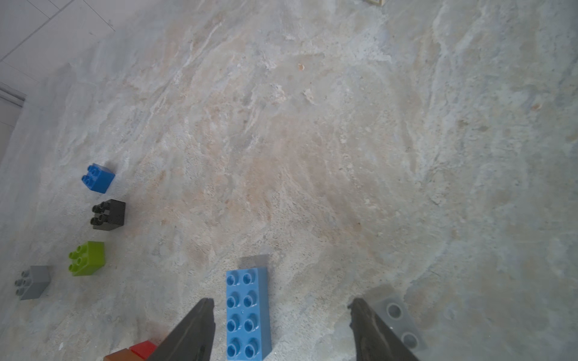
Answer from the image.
Is the grey brick at (400, 322) more than 30 cm from where the picture was taken? (yes/no) No
what depth is the spot at (79, 204) at
(Unit: centimetres) 33.8 cm
how far the grey brick at (400, 322) from the long light blue brick at (247, 312)
(Unit: centimetres) 11.2 cm
What's the camera's distance to the long light blue brick at (247, 312), in centimetres? 16.7 cm
How far back from the lens is the spot at (130, 142), in centimetres? 33.3 cm
Check whether the spot at (294, 106) lies at a greater depth than the spot at (498, 251). (yes/no) Yes
